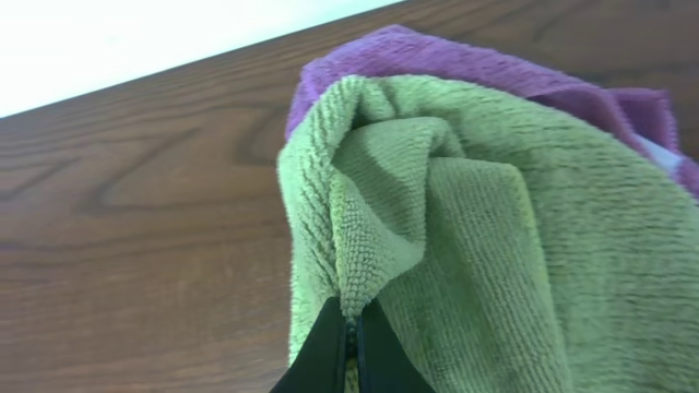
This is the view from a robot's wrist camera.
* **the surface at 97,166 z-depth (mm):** 286
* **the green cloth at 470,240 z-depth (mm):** 111
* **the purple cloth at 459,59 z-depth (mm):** 165
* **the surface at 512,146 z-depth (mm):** 132
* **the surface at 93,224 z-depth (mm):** 270
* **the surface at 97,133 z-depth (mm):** 296
